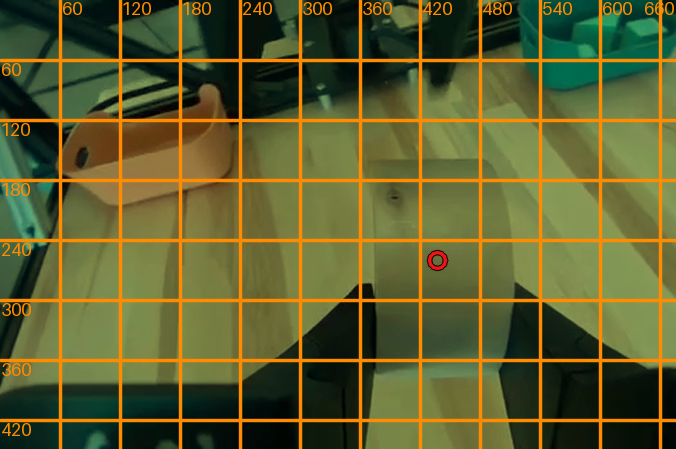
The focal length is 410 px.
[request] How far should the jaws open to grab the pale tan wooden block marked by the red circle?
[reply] roughly 3.1 centimetres
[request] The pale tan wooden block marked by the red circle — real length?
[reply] About 5.5 centimetres, I think.
